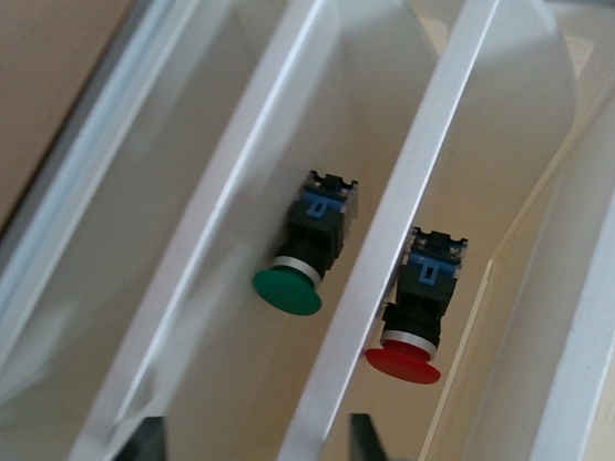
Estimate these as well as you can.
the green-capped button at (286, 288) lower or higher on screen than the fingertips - Higher.
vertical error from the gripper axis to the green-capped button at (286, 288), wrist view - Up 48 millimetres.
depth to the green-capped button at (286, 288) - 217 millimetres.
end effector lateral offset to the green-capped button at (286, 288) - Right 10 millimetres.
